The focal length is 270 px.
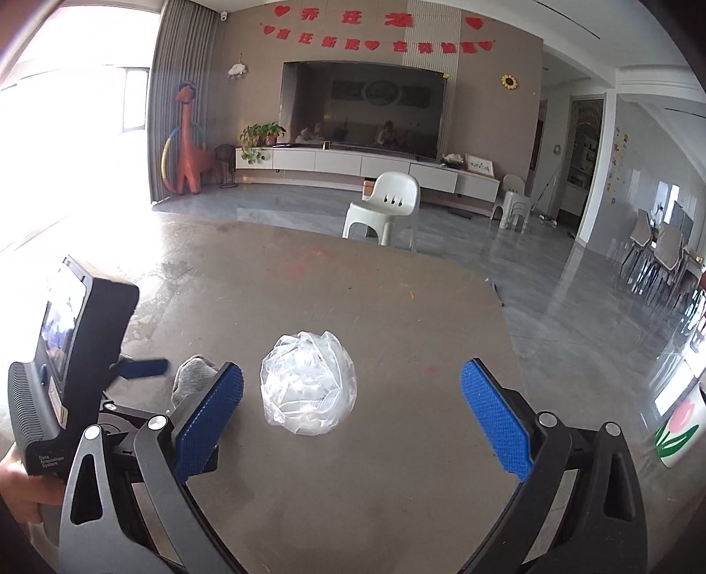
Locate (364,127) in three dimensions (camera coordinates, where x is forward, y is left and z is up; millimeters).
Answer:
(2276, -121, 1569)

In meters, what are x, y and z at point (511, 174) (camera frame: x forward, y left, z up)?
(2.302, -1.665, 1.220)

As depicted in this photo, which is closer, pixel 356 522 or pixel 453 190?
pixel 356 522

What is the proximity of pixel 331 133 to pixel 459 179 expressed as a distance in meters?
1.32

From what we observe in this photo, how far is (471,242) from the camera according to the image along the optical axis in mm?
1846

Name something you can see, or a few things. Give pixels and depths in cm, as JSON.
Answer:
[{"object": "bag", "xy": [308, 383], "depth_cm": 18.2}]

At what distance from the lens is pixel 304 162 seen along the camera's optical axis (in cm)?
245.1

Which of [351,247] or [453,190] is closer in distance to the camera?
[351,247]

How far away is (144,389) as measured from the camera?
198 mm

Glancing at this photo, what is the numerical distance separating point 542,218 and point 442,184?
2.09m

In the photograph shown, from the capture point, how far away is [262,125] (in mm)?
2390

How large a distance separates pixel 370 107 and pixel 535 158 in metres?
2.94

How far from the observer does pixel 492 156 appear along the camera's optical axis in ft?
7.38

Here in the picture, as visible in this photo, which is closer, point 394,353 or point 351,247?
point 394,353

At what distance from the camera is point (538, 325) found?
1.04m

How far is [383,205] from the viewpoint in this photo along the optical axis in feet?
4.61

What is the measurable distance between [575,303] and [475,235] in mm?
986

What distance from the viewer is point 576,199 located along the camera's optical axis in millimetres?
2985
